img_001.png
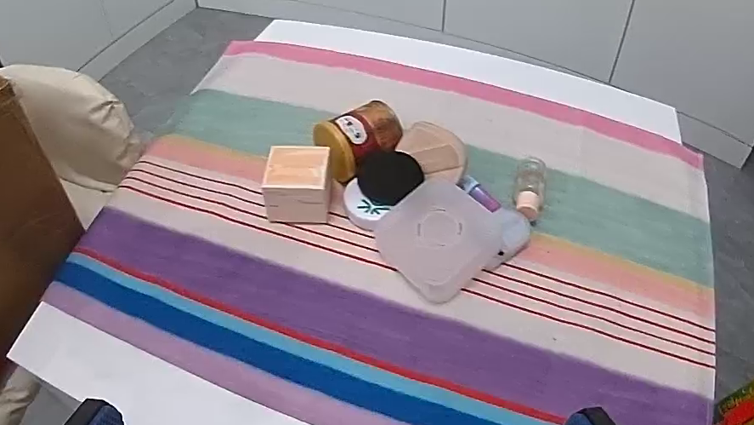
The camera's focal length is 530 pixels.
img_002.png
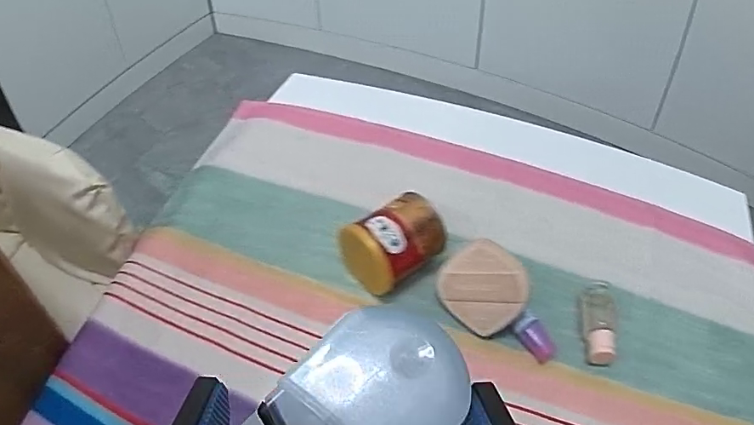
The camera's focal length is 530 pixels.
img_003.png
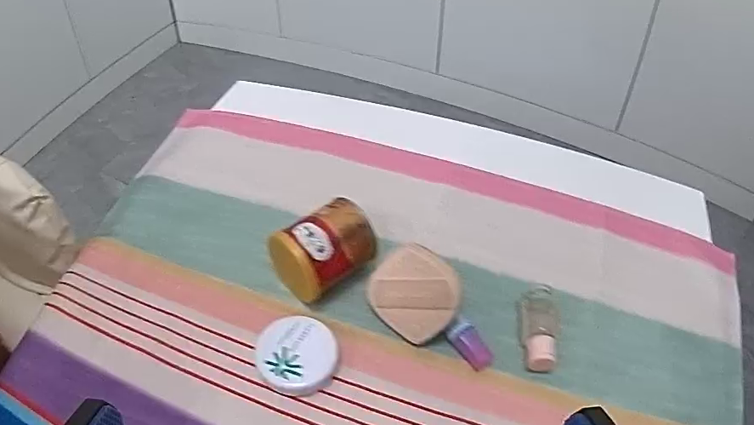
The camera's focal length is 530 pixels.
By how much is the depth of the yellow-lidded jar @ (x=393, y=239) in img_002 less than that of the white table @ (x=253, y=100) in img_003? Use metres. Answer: 0.200
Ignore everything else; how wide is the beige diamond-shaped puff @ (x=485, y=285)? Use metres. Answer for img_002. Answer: 0.064
